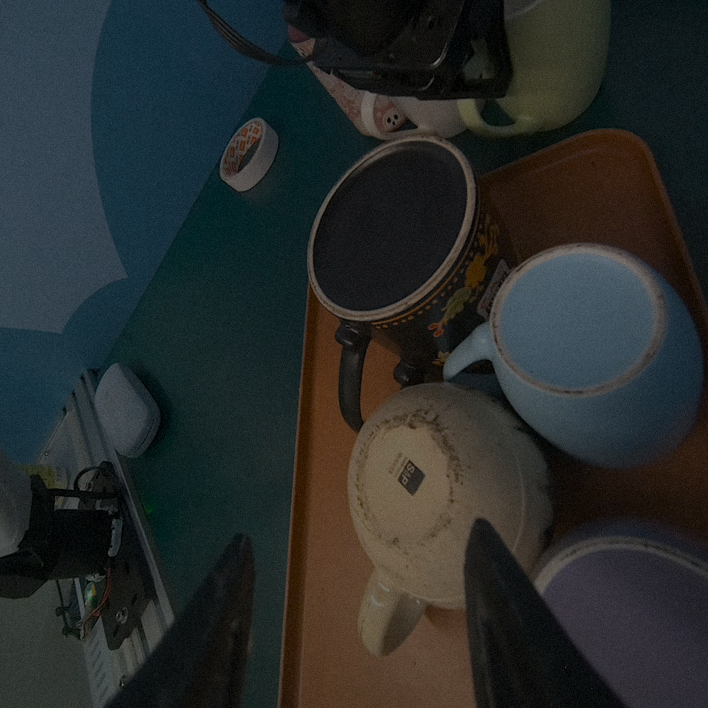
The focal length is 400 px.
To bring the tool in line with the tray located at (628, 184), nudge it right.
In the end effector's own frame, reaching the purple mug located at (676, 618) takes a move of 10.2 cm to the right, 4.0 cm down and 0.6 cm forward.
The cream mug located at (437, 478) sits 8.9 cm from the gripper's fingertips.
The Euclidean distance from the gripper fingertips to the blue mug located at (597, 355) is 10.9 cm.
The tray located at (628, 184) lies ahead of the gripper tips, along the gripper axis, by 19.5 cm.
